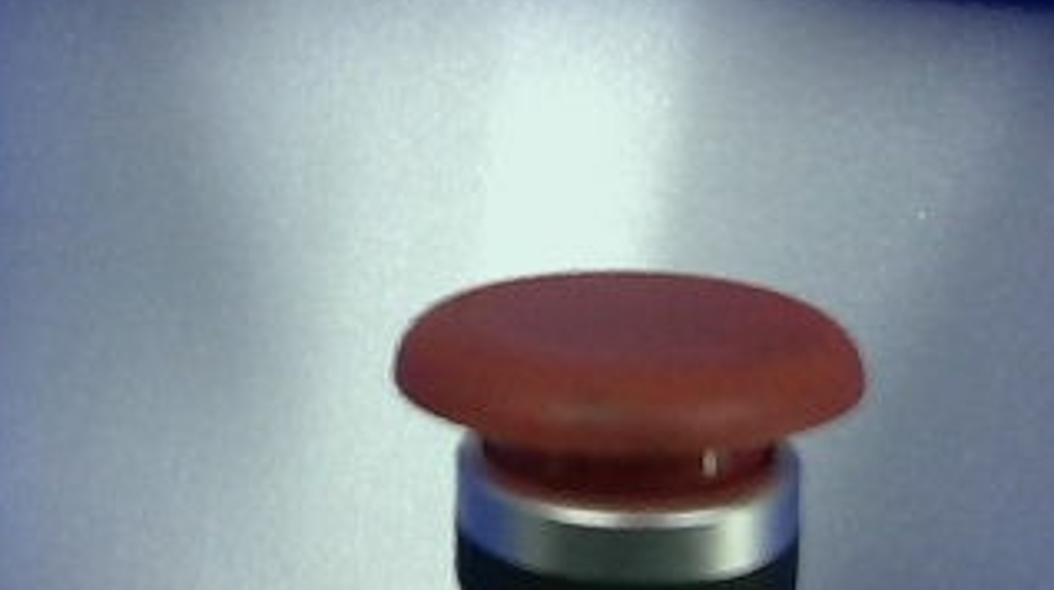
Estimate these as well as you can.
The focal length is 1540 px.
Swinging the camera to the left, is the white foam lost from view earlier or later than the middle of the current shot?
later

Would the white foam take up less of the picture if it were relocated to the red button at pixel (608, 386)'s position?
no

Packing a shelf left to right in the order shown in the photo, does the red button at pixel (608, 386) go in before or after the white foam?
after

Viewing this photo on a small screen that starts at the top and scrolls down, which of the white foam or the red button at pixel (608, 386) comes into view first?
the white foam

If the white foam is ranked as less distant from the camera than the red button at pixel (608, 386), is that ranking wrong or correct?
wrong

